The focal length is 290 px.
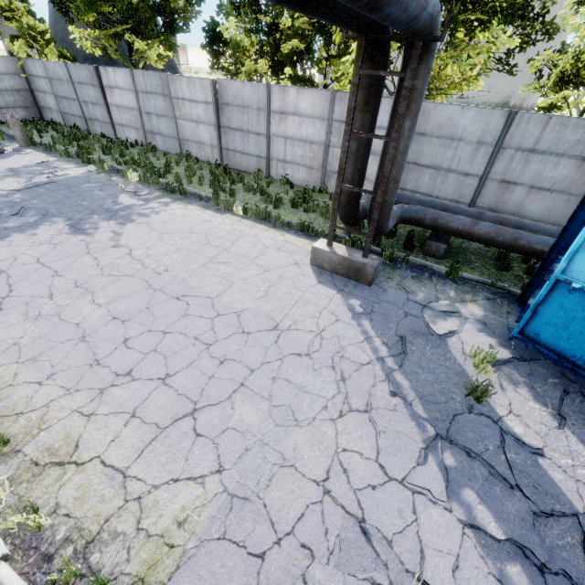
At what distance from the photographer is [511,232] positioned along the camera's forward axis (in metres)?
7.61

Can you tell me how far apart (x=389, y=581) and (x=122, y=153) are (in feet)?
62.4

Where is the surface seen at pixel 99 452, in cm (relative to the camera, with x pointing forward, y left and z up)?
(392, 259, -214)

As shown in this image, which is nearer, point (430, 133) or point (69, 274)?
point (69, 274)

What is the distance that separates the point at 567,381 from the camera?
5.36m

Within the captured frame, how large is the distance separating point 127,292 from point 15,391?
8.64ft

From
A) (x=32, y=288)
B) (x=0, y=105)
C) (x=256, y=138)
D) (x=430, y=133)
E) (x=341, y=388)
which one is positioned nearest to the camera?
(x=341, y=388)

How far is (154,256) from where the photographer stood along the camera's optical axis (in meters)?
7.90

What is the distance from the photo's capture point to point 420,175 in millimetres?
10602

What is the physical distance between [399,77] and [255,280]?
204 inches

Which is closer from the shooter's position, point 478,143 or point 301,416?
point 301,416

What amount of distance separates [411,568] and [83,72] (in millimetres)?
24778

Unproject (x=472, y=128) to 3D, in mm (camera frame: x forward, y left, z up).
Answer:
(9141, -5613, 5127)

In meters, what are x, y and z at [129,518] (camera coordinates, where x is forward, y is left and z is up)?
(3.38, 1.88, -2.61)

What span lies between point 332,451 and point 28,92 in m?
30.0

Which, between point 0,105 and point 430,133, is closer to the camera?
point 430,133

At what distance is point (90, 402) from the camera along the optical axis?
176 inches

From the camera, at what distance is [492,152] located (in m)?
9.19

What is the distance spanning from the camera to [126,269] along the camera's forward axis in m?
7.34

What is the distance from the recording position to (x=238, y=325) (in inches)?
236

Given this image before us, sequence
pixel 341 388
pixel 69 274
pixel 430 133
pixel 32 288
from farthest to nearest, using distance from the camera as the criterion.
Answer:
pixel 430 133, pixel 69 274, pixel 32 288, pixel 341 388

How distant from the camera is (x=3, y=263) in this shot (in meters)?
7.18

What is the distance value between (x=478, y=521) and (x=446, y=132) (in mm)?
10359
